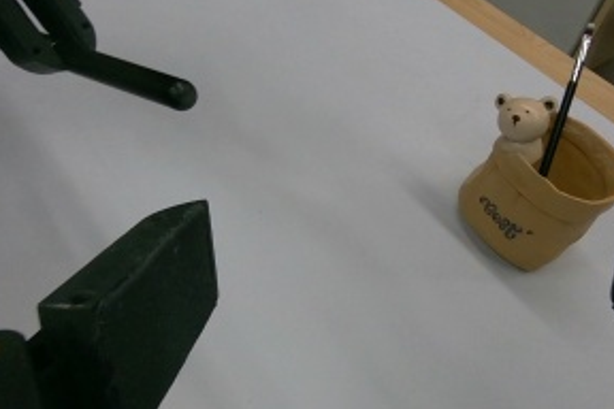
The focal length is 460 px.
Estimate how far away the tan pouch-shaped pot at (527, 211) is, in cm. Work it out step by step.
Physical size: about 9.6 cm
Opposite edges: (485, 242), (594, 133)
Size in the image = sqrt((594 - 485)^2 + (242 - 133)^2) = 154 px
Distance from the camera = focal length * physical size / size in the image = 460 * 9.6 / 154 = 28.7 cm
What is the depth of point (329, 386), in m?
0.240
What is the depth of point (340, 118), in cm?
37.3
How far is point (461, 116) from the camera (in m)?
0.400
